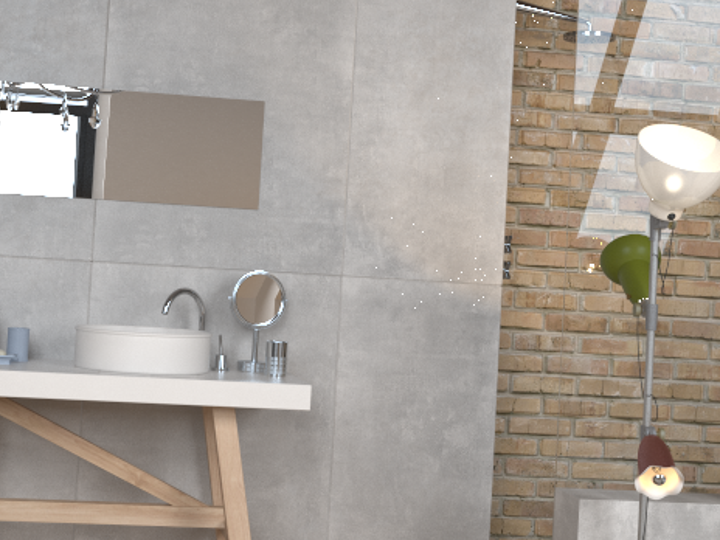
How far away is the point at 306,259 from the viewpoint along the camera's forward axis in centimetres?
478

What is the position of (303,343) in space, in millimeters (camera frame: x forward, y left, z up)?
(4778, 197, -254)

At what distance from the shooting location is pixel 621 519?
13.5 feet

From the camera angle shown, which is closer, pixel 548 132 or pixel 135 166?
pixel 135 166

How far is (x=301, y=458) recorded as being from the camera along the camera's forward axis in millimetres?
4780

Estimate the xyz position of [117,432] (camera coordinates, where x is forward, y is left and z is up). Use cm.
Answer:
(465, 82, -55)

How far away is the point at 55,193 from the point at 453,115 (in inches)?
56.0

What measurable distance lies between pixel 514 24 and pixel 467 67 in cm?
23

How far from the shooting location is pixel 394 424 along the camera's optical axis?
4.85 metres

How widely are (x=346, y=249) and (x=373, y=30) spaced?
0.78 meters

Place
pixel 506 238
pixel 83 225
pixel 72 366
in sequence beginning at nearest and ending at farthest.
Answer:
pixel 72 366 < pixel 83 225 < pixel 506 238

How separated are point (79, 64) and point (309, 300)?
113 cm

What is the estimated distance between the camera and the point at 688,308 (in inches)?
173

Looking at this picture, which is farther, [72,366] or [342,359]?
[342,359]

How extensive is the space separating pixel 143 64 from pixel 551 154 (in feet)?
5.51

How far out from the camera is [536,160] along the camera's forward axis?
5385mm

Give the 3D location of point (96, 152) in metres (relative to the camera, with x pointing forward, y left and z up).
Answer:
(4.62, 0.89, 0.40)

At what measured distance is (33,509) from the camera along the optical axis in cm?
433

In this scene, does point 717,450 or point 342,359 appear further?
point 342,359

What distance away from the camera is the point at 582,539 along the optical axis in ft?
13.5

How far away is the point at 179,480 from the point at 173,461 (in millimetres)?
67

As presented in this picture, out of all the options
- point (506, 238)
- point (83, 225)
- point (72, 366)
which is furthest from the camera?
point (506, 238)

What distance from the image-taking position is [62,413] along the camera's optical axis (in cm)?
462
